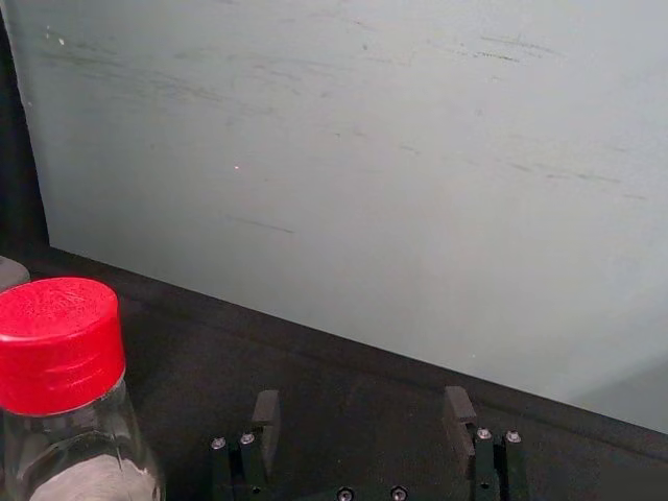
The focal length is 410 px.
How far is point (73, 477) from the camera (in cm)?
11.0
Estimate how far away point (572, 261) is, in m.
0.592
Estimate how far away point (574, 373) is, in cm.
66.3
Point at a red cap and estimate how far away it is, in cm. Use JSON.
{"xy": [61, 344], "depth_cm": 9.0}
